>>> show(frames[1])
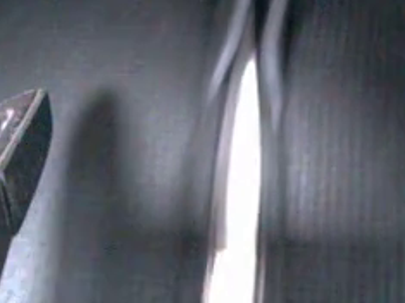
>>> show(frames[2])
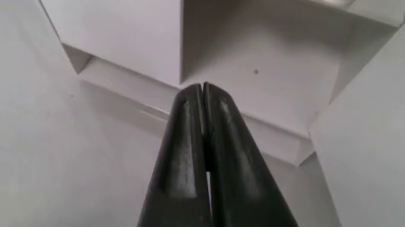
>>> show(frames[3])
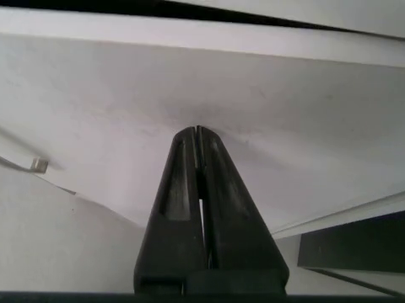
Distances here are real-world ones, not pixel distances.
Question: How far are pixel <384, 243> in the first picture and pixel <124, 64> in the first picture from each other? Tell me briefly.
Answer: roughly 8 centimetres

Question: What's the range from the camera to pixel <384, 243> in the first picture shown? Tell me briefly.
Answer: Roughly 14 centimetres from the viewpoint.

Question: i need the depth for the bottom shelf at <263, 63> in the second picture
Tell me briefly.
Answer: 71 centimetres, roughly.

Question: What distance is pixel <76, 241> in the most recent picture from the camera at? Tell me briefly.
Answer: 89 centimetres from the camera.

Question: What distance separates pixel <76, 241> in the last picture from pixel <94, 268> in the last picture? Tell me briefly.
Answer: About 11 centimetres, straight-line.

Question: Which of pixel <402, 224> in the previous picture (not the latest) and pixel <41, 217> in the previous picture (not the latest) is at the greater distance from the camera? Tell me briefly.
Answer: Pixel <41, 217> in the previous picture (not the latest), I'd say.

